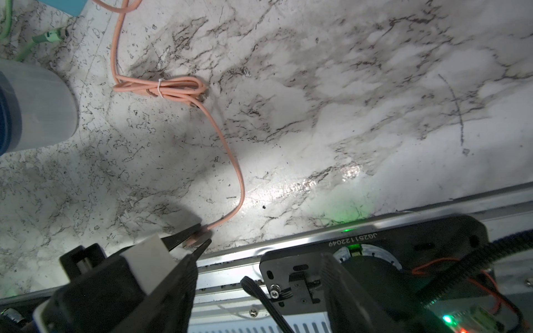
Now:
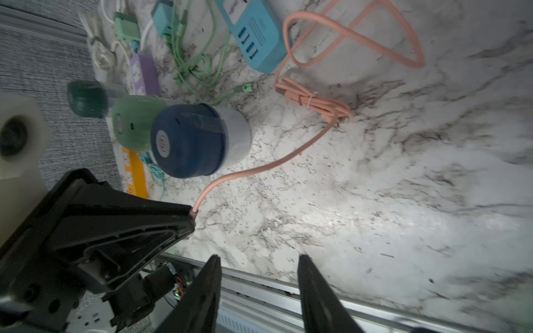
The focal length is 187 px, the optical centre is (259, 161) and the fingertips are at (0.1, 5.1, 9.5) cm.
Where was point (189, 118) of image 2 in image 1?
out of view
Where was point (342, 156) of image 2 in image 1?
[174, 106]
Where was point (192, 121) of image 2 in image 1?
out of view
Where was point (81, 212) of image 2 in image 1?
out of view
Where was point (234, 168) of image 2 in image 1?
[67, 148]
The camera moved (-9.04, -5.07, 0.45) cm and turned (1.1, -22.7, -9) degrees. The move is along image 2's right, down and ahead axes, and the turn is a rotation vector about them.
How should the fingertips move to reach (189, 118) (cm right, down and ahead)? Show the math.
In image 1: out of view, so can't triangulate
Depth by eye ~ 20.4 cm
Right of the camera ~ -7.7 cm
Down from the camera ~ -4.4 cm
From the fingertips = (right, down, depth) - fingertips = (-7.7, -4.4, 20.4) - (0.1, 5.1, 9.5) = (-7.8, -9.5, 10.9) cm
Between the fingers? no
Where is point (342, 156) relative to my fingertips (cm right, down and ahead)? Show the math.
In image 1: (174, 106)
Lens distortion: small
With the camera's turn undone = (174, 106) rotated by (-1.1, 22.7, 9) degrees = (262, 108)
Shift in x = 262 - 342 = -80 px
Pixels from centre = 262 - 259 = 3 px
Depth = (focal length * move right - pixels from centre * move ahead) / shift = (187 * (-9.04) - 3 * 0.45) / (-80) = (-1690.48 - 1.35) / (-80) = -1691.83 / (-80) = 21.1 cm
Right of the camera = (x - centre x) * depth / focal length = (342 - 259) * 21.1 / 187 = 9.4 cm
Down from the camera = (y - centre y) * depth / focal length = (156 - 161) * 21.1 / 187 = -0.6 cm
From the fingertips = (right, down, depth) - fingertips = (9.4, -0.6, 21.1) - (0.1, 5.1, 9.5) = (9.3, -5.7, 11.6) cm
Between the fingers? no
